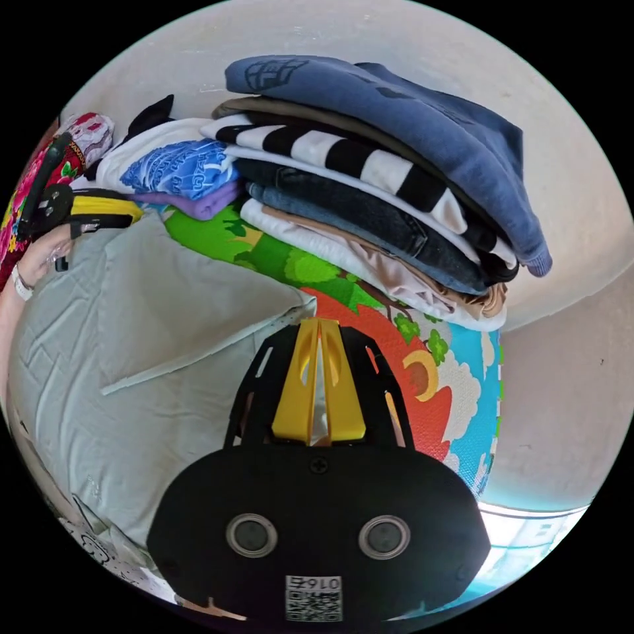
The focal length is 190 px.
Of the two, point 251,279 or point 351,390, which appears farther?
point 251,279

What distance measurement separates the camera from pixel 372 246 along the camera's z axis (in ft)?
0.864

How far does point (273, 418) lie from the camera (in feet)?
0.204

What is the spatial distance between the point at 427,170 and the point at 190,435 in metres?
0.396

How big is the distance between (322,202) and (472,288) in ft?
0.802

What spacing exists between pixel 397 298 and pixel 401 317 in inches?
1.51

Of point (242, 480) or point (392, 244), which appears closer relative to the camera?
point (242, 480)

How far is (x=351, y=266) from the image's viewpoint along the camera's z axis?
29.6cm

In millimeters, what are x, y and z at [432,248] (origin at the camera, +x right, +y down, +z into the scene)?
(140, -89, 195)

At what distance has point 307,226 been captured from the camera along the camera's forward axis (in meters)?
0.279

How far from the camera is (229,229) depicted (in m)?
0.287

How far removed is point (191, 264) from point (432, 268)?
1.181 feet

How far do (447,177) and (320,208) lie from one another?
0.550ft

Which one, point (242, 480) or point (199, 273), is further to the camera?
point (199, 273)

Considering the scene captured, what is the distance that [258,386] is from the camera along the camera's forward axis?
7.3 cm

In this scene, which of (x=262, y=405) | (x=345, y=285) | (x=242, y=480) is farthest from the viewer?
(x=345, y=285)

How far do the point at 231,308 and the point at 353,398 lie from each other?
0.213 meters

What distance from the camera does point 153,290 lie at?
20.6 centimetres

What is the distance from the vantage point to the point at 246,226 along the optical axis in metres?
0.298

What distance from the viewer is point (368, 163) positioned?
14.5 cm

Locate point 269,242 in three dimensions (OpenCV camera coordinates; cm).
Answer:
(-8.5, -13.6, 29.8)

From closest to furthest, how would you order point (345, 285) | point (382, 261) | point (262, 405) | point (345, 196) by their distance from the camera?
point (262, 405), point (345, 196), point (382, 261), point (345, 285)

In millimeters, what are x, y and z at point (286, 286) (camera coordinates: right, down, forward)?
(-46, -48, 259)
